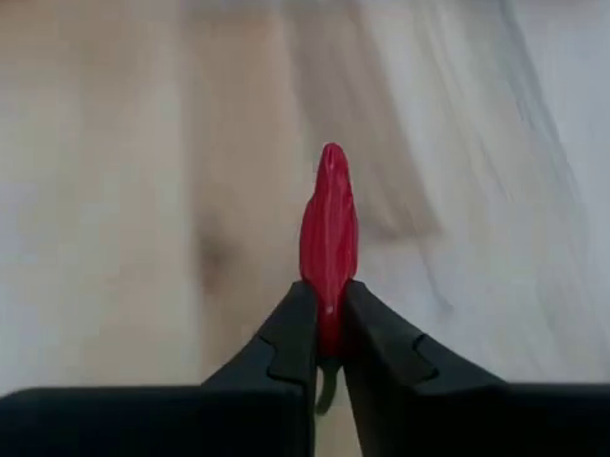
What depth would a depth sensor at the camera report for the spot at pixel (x=85, y=238)? Roughly is fine.
Answer:
141 millimeters
What is the true 3D distance from the thin red chilli at (x=329, y=221) to the spot at pixel (x=85, y=238)? Roughly is fine.
Answer:
90 millimeters
Would you say the thin red chilli at (x=329, y=221) or the spot at pixel (x=519, y=218) is farther from the camera?
Answer:
the spot at pixel (x=519, y=218)
I want to know how far the spot at pixel (x=549, y=198) is from the camera. Roughly is fine.
Answer:
142 millimeters
Can you tell me whether the spot at pixel (x=153, y=403) or the spot at pixel (x=95, y=269) is closer to the camera?
Answer:
the spot at pixel (x=153, y=403)
Estimate the distance between the camera and the spot at pixel (x=514, y=267). Roughly is fine.
Answer:
136 millimeters
Find the depth of the spot at pixel (x=435, y=225). Roughly is fine.
Answer:
140 millimeters
